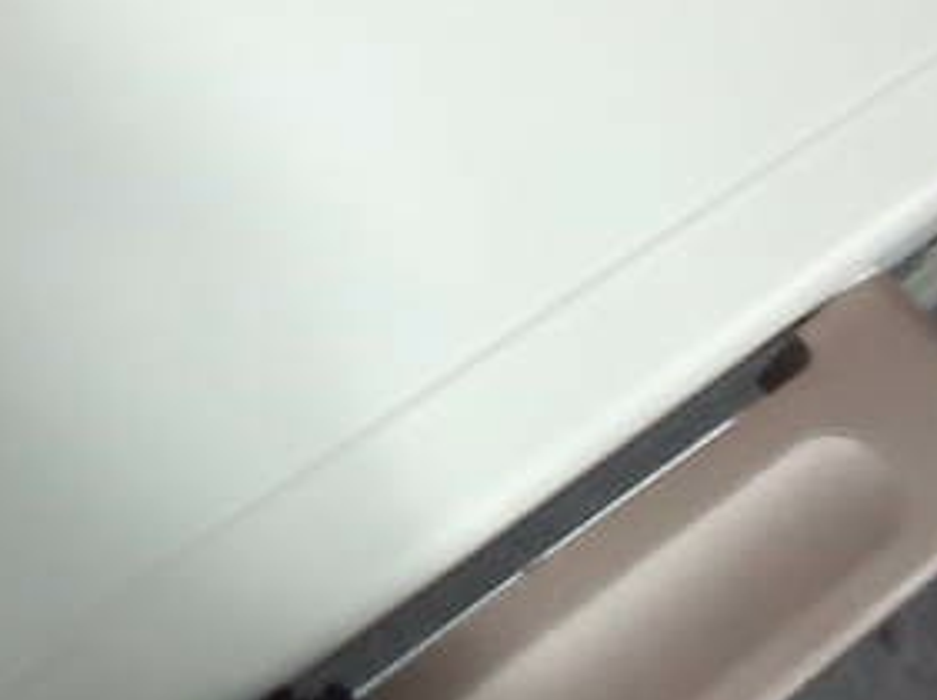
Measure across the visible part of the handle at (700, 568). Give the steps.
Real size: about 2.2 cm
Opposite edges: (639, 495), (802, 689)
Size in pixels = sqrt((802 - 639)^2 + (689 - 495)^2) = 253 px
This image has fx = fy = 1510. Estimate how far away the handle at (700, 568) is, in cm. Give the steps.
Depth = focal length * real size / size in pixels = 1510 * 2.2 / 253 = 13.1 cm
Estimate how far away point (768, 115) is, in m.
0.133
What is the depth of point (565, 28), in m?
0.135
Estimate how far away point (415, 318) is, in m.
0.122
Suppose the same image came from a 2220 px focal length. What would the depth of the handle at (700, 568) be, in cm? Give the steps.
Depth = focal length * real size / size in pixels = 2220 * 2.2 / 253 = 19.3 cm
